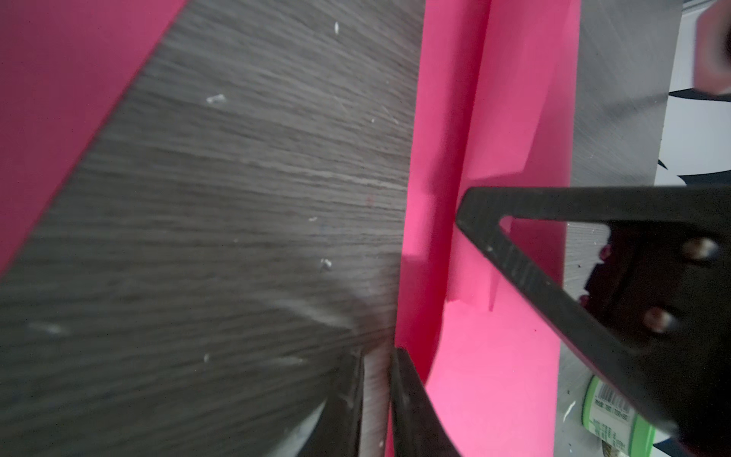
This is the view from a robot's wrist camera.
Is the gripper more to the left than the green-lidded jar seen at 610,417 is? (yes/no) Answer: yes
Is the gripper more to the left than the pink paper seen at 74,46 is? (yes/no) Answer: no
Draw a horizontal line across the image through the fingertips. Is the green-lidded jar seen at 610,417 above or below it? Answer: below
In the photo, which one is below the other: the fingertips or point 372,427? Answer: point 372,427
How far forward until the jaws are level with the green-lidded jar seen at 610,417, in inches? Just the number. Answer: 3.8
